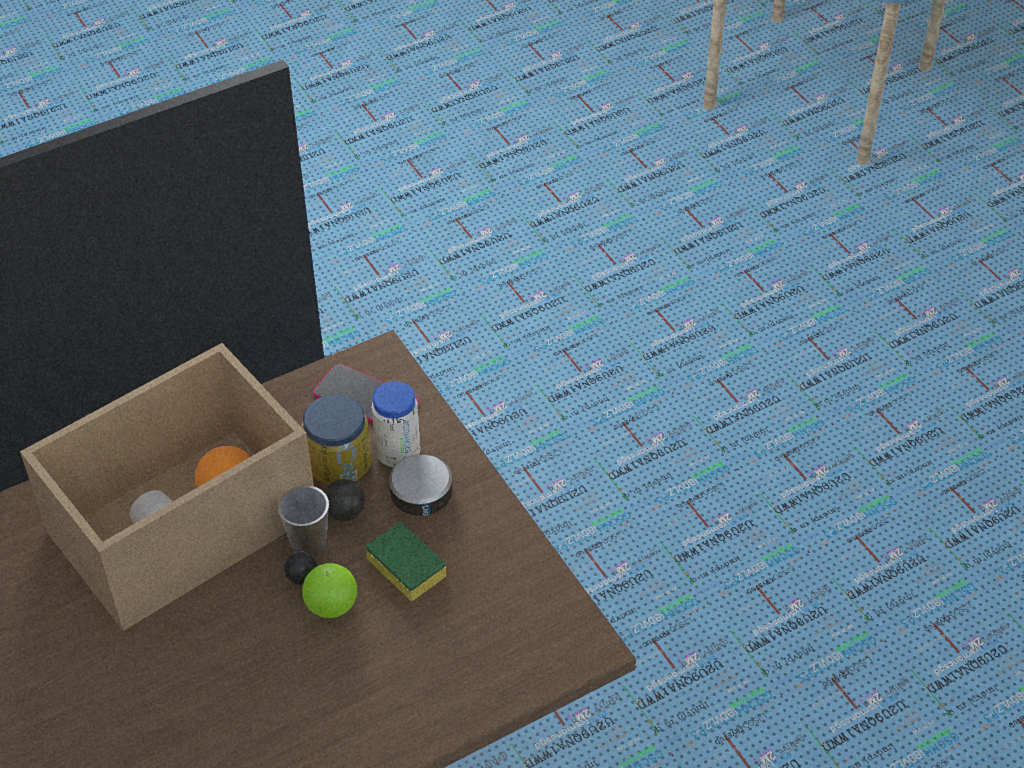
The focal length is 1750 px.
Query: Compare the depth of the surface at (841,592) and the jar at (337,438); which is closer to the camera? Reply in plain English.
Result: The jar at (337,438) is nearer the lens.
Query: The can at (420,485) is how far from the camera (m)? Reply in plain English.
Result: 2.34 metres from the camera.
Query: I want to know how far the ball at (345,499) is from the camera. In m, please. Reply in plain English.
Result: 2.31 metres, roughly.
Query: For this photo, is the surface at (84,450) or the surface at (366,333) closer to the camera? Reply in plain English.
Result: The surface at (84,450) is nearer.
